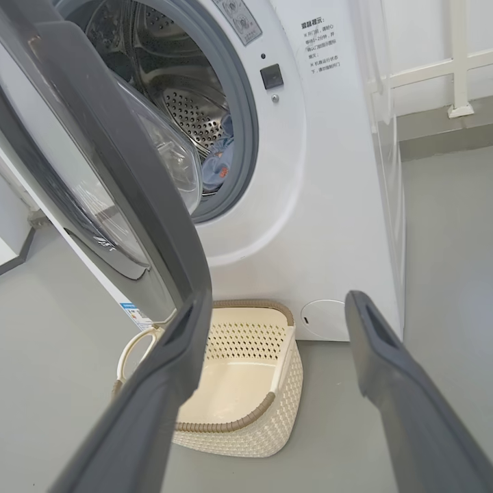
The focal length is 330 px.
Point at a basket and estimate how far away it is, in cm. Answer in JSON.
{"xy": [251, 420], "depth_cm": 39.1}
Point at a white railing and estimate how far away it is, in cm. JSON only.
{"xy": [464, 60], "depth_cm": 91.3}
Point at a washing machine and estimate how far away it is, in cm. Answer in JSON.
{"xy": [187, 115], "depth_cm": 72.3}
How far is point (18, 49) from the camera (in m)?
0.159
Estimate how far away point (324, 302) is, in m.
0.530
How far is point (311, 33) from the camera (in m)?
0.310
